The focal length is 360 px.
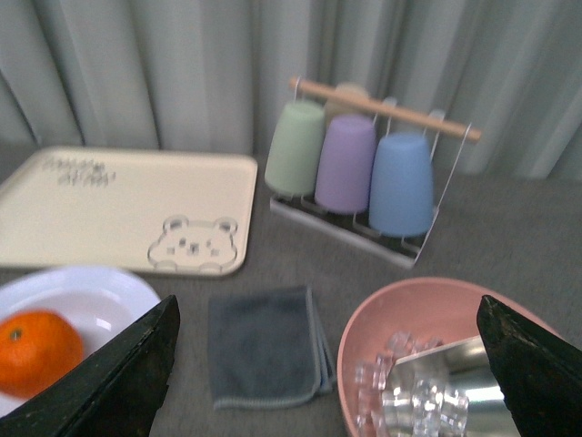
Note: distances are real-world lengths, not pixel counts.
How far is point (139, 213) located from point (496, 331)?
527 mm

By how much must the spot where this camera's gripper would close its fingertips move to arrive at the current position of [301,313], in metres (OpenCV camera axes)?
(0.003, 0.078, 0.300)

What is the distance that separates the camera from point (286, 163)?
475 mm

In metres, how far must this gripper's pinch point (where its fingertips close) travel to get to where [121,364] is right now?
0.05

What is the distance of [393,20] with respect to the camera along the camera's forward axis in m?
0.56

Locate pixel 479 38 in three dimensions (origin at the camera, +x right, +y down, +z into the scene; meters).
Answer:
(0.304, -0.298, 0.580)

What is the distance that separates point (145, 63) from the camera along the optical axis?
59.0 centimetres

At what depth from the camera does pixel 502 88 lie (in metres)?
0.58

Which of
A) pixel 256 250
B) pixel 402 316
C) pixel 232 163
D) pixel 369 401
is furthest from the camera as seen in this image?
pixel 232 163

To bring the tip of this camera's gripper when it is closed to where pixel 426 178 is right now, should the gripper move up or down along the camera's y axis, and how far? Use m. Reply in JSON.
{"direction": "up", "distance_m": 0.072}

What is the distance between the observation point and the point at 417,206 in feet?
1.36

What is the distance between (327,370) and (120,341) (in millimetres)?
316

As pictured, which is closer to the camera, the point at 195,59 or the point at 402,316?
the point at 402,316

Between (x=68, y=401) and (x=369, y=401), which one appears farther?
(x=369, y=401)

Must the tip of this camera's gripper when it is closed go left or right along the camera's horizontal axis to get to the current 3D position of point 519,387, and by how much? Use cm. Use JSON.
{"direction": "right", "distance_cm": 4.5}

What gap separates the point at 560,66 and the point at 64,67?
814 millimetres

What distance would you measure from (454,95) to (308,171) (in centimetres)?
35.3

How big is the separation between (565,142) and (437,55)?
29.2cm

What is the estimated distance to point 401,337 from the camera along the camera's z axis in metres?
0.35

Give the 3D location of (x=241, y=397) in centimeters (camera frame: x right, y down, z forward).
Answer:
(-4.7, 16.4, 33.8)

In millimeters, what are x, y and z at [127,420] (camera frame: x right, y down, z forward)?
(-34, 41, 75)

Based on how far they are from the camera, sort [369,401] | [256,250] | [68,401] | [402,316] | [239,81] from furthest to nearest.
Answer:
[239,81]
[256,250]
[402,316]
[369,401]
[68,401]

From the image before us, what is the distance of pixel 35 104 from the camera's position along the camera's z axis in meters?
0.62

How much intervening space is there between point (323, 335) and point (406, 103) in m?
0.45

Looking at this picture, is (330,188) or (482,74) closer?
(330,188)

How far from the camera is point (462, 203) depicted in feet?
1.97

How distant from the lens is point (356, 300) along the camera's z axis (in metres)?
0.43
